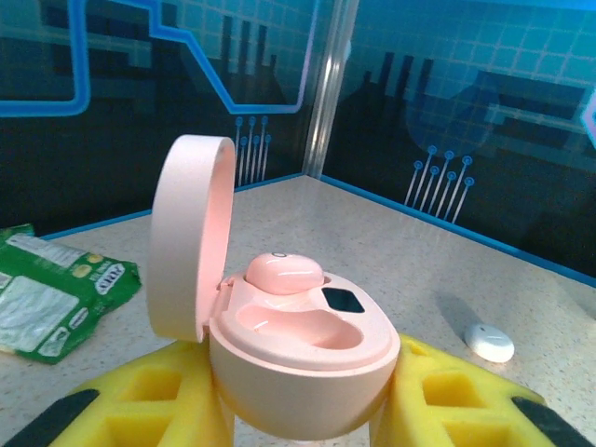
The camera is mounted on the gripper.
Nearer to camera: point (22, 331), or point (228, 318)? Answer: point (228, 318)
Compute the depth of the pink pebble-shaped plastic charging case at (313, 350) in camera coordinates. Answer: It's roughly 2.4 in from the lens.
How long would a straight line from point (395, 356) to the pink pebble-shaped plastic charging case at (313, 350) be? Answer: It's about 0.6 in.
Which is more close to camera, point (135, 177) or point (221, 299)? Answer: The closer one is point (221, 299).
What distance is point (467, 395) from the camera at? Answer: About 2.5 in.
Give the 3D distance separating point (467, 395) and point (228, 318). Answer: The distance is about 1.8 in.
